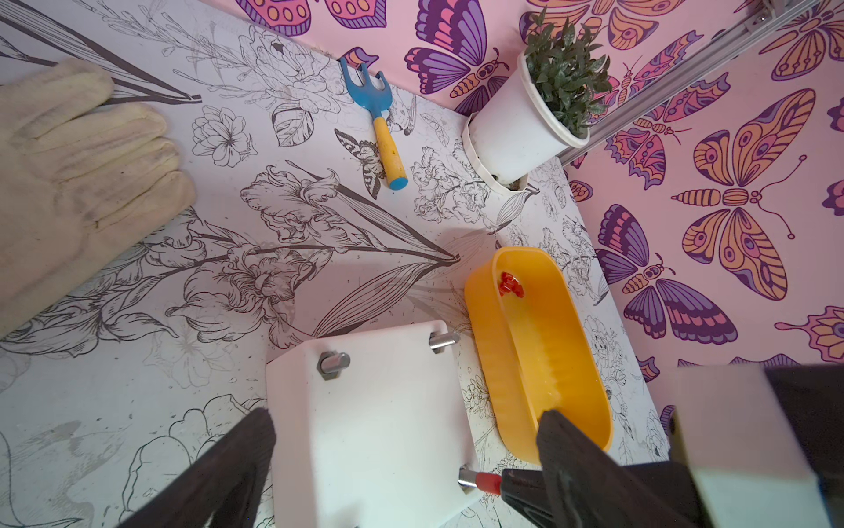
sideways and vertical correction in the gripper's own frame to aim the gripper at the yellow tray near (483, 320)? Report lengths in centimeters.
Go 9.3 centimeters right and 13.8 centimeters down.
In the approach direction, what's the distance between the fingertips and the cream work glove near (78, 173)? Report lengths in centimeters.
Approx. 15.2 centimeters.
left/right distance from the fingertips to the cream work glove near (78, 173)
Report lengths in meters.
Best guess: 0.236 meters left.
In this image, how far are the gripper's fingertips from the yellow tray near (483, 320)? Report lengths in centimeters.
Around 28.4 centimeters, I'd say.
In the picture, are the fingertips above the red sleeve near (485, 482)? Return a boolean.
True.
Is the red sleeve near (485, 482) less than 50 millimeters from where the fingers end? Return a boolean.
false
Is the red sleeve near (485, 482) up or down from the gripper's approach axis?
Move down.
